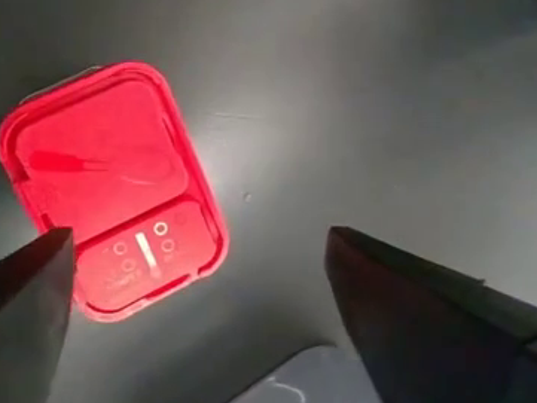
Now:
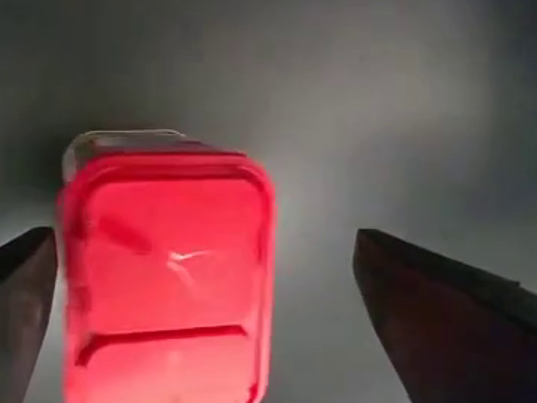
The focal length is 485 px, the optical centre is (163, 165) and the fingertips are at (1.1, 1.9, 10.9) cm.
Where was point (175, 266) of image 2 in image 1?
[108, 170]
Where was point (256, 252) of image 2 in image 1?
[167, 132]
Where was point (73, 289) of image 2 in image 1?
[37, 217]
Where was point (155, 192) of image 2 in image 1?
[63, 120]
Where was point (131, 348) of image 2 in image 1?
[105, 245]
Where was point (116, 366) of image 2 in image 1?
[100, 263]
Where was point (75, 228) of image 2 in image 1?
[19, 173]
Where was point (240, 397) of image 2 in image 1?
[210, 249]
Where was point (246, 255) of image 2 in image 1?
[160, 138]
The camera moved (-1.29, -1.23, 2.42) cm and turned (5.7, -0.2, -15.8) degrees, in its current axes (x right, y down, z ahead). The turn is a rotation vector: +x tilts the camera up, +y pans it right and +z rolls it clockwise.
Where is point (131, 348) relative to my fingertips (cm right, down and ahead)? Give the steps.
In image 1: (105, 245)
Lens distortion: small
Without the rotation = (105, 245) rotated by (-5.7, 0.2, 15.8) degrees = (79, 276)
Shift in y = 276 - 348 = -72 px
Pixels from centre = 276 - 165 = 111 px
Depth = (focal length · move down - pixels from centre · move ahead) / shift = (485 · (-1.23) - 111 · 2.42) / (-72) = (-596.55 - 268.62) / (-72) = -865.17 / (-72) = 12.0 cm
Right of the camera = (x - centre x) · depth / focal length = (131 - 163) · 12.0 / 485 = -0.8 cm
Down from the camera = (y - centre y) · depth / focal length = (348 - 165) · 12.0 / 485 = 4.5 cm
From the fingertips = (right, down, depth) - fingertips = (-0.8, 4.5, 12.0) - (1.1, 1.9, 10.9) = (-1.9, 2.6, 1.1) cm
Is that point where the fingertips would close? no
